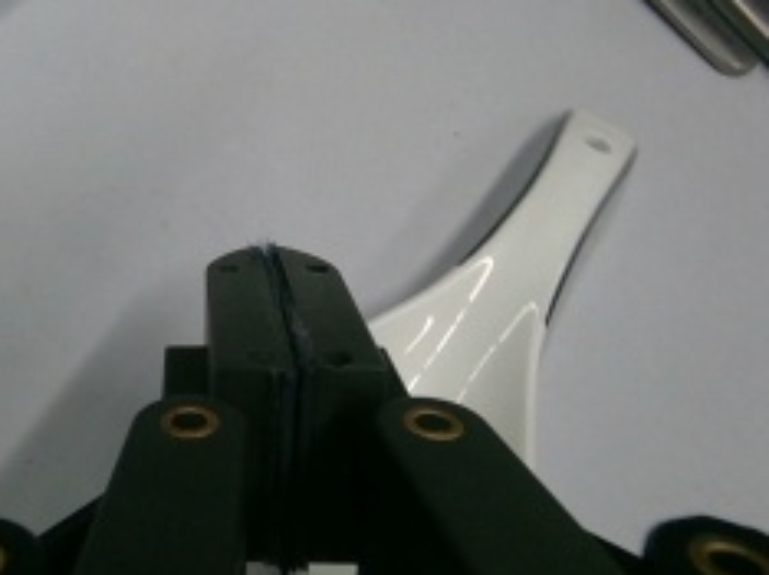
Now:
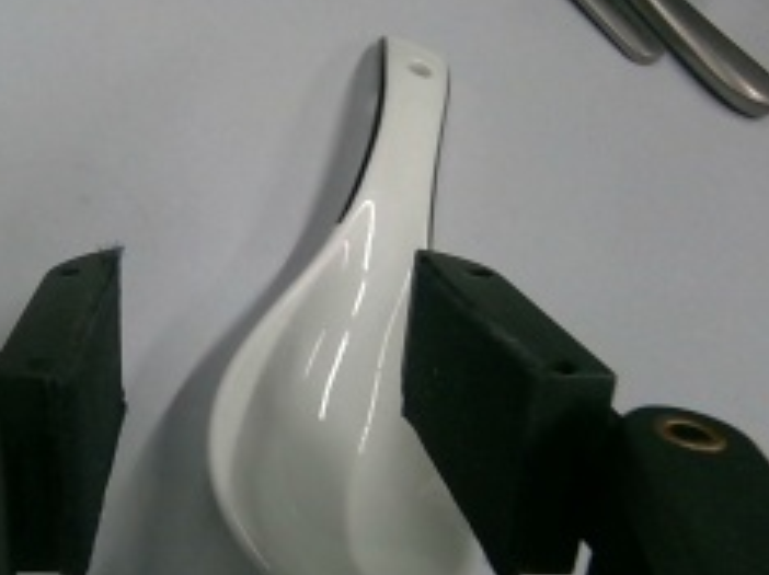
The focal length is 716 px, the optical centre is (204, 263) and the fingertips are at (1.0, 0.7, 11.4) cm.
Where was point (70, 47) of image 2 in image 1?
[147, 72]
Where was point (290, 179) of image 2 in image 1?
[367, 203]
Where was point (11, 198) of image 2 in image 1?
[93, 224]
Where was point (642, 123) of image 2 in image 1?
[732, 138]
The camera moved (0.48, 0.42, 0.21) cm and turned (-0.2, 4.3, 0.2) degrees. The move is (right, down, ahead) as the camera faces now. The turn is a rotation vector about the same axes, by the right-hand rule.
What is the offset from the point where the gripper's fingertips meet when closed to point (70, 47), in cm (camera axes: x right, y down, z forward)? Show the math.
Same point in image 1: (147, 72)
Lens distortion: small
Without the rotation = (147, 72) rotated by (0.2, -4.3, -0.2) degrees = (92, 68)
Shift in x = 92 - 70 = 22 px
Pixels from centre = 92 - 204 = -112 px
Depth = (focal length · move right - pixels from centre · move ahead) / shift = (716 · 0.48 - (-112) · 0.21) / 22 = (343.68 - (-23.52)) / 22 = 367.2 / 22 = 16.7 cm
Right of the camera = (x - centre x) · depth / focal length = (70 - 204) · 16.7 / 716 = -3.1 cm
Down from the camera = (y - centre y) · depth / focal length = (47 - 263) · 16.7 / 716 = -5.0 cm
Offset = (right, down, depth) - fingertips = (-3.1, -5.0, 16.7) - (1.0, 0.7, 11.4) = (-4.1, -5.7, 5.3) cm
Between the fingers? no
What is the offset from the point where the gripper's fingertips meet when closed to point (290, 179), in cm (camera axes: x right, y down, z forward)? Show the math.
Same point in image 1: (367, 203)
Lens distortion: small
Without the rotation = (367, 203) rotated by (0.2, -4.3, -0.2) degrees = (311, 201)
Shift in y = 201 - 179 = 22 px
Pixels from centre = 201 - 263 = -62 px
Depth = (focal length · move down - pixels from centre · move ahead) / shift = (716 · 0.42 - (-62) · 0.21) / 22 = (300.72 - (-13.02)) / 22 = 313.74 / 22 = 14.3 cm
Right of the camera = (x - centre x) · depth / focal length = (290 - 204) · 14.3 / 716 = 1.7 cm
Down from the camera = (y - centre y) · depth / focal length = (179 - 263) · 14.3 / 716 = -1.7 cm
Offset = (right, down, depth) - fingertips = (1.7, -1.7, 14.3) - (1.0, 0.7, 11.4) = (0.7, -2.4, 2.9) cm
Between the fingers? no
